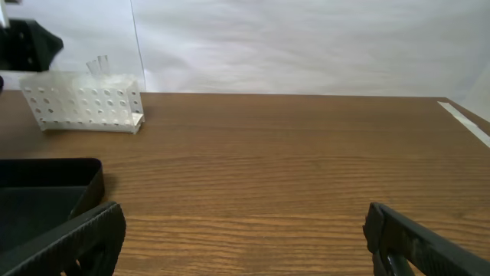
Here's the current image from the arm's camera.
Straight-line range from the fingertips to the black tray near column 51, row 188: 35.5 centimeters.
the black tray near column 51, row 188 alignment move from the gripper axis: Left: 26.5 centimeters, then down: 14.3 centimeters.
